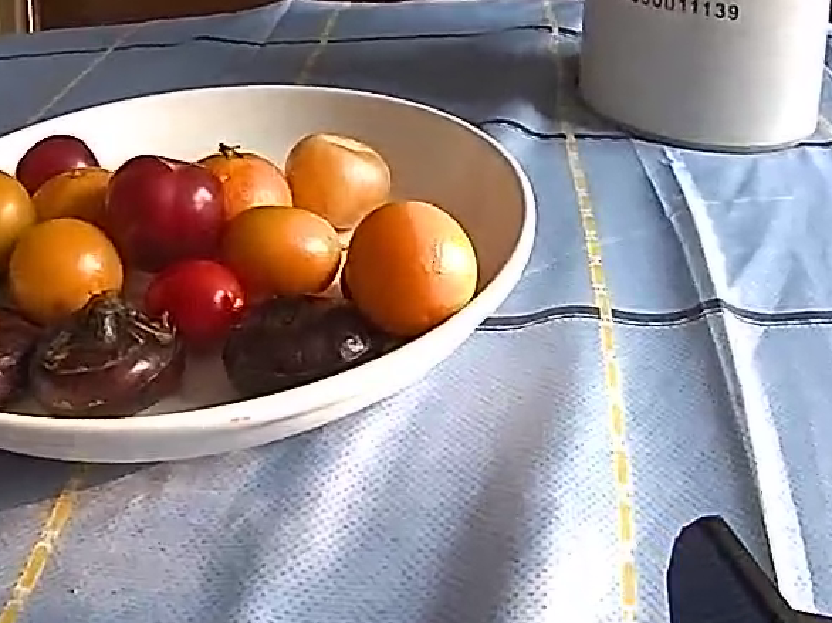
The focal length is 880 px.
Sliding the orange at (415,273) over to the white bowl at (439,158) would move it in the image in this vertical direction: up.
In terms of distance from the viewer, the orange at (415,273) is, compared with the white bowl at (439,158), closer.
